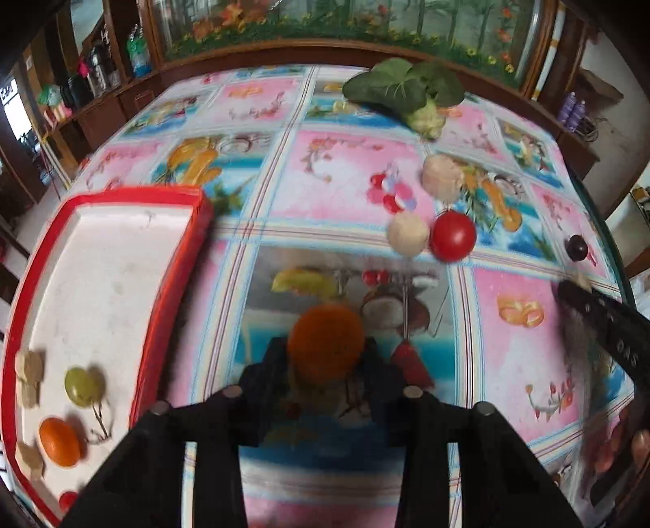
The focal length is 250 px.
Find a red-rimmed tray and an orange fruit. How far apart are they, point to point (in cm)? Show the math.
Red-rimmed tray: at (122, 281), depth ≈ 13.6 cm
Orange fruit: at (326, 340), depth ≈ 10.0 cm
Gap across the image ≈ 14.5 cm
Depth gap = 13.6 − 10.0 = 3.6 cm
Total distance = √(gap across the image² + depth gap²) = √(14.5² + 3.6²) = 14.9 cm
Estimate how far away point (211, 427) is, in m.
0.058
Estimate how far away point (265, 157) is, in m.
0.198
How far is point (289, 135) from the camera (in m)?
0.216
